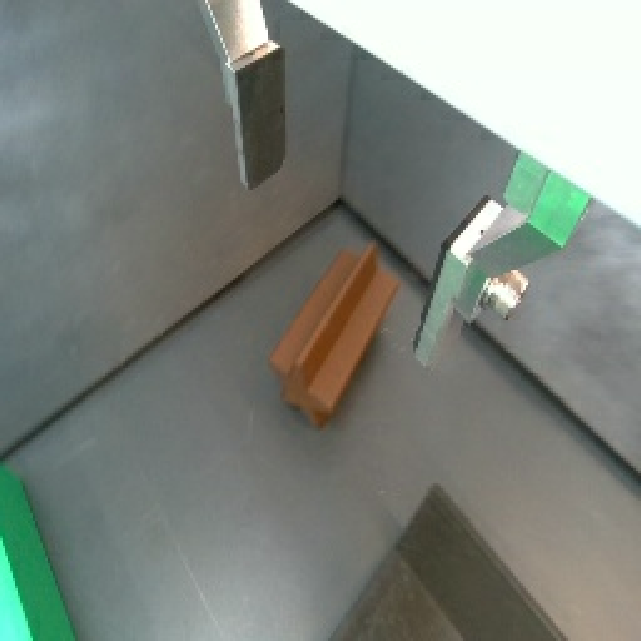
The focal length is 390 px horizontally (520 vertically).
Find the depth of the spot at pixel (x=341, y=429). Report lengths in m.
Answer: 0.28 m, roughly.
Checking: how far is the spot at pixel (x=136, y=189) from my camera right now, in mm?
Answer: About 300 mm from the camera.
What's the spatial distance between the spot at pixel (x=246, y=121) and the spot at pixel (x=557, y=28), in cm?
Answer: Roughly 11 cm.
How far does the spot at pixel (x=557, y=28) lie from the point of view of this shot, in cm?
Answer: I'd say 6 cm.
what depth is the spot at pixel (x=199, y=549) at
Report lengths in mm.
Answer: The depth is 245 mm.
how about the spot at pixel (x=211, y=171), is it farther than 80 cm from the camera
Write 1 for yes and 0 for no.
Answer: 0
